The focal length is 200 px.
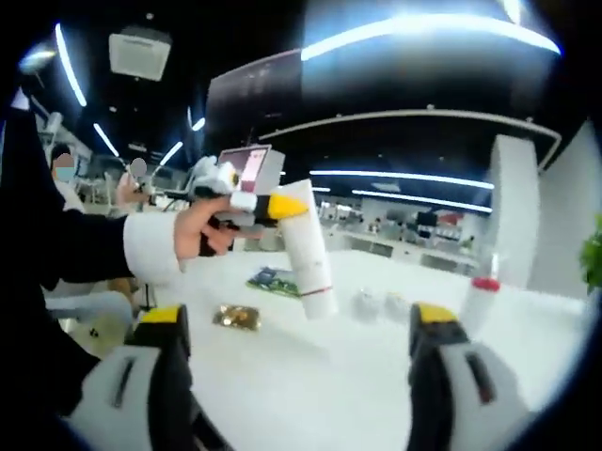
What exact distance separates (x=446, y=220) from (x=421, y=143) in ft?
8.522

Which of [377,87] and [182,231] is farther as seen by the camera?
[377,87]

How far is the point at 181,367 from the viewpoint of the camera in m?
0.051

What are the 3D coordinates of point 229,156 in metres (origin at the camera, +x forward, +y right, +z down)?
(0.896, -0.348, -0.327)

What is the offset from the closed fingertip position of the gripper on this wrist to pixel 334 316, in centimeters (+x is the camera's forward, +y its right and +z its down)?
(18.1, 4.8, 10.7)

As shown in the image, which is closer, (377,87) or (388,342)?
(388,342)

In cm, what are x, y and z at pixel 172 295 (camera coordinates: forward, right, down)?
(25.5, -20.7, 11.9)

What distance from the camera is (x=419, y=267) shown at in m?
0.884

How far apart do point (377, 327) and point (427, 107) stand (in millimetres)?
2902

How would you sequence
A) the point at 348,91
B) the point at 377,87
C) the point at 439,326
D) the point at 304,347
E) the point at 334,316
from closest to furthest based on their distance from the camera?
1. the point at 439,326
2. the point at 304,347
3. the point at 334,316
4. the point at 377,87
5. the point at 348,91

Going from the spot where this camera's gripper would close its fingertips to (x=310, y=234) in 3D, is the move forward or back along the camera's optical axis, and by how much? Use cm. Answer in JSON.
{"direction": "forward", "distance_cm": 11.7}

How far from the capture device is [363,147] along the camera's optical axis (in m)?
4.067

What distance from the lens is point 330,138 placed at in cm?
411.7

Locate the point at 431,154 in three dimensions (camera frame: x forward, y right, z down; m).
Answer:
(3.273, 2.730, -1.415)

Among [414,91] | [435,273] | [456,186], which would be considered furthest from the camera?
[456,186]

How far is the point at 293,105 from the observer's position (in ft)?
2.196

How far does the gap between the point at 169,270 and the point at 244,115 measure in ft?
2.634

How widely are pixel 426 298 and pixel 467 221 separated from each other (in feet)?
18.227

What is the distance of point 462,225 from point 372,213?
8.937 feet

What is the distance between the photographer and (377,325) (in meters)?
0.285

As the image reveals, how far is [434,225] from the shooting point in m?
4.481

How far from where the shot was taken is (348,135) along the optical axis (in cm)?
376.8

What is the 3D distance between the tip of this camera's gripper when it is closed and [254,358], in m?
0.122

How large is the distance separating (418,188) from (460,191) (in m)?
1.319

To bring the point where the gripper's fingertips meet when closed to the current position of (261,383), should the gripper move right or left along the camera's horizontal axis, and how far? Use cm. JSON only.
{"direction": "left", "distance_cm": 4.8}

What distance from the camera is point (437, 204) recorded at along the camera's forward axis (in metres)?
4.513

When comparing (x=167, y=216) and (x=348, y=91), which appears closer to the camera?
(x=167, y=216)
